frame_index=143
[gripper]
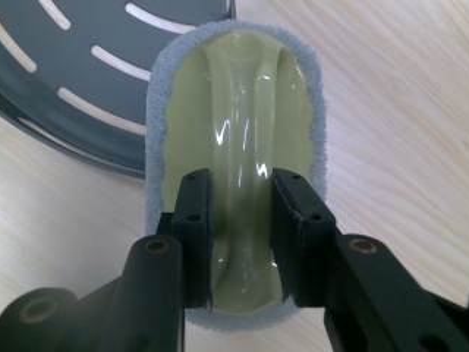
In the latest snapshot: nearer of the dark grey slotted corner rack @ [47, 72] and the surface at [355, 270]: the surface at [355, 270]
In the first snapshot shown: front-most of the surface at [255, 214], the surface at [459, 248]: the surface at [255, 214]
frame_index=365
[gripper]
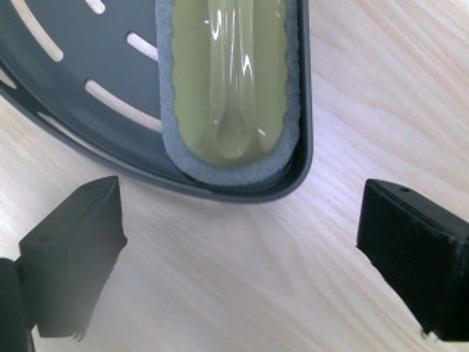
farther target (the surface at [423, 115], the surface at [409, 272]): the surface at [423, 115]
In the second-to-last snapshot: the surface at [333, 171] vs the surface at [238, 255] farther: the surface at [333, 171]
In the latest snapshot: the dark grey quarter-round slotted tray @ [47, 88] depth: 19 cm
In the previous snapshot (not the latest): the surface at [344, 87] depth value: 26 cm
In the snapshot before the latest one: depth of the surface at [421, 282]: 29 cm
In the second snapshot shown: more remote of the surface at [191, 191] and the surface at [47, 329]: the surface at [191, 191]
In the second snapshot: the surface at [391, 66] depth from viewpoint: 21 cm
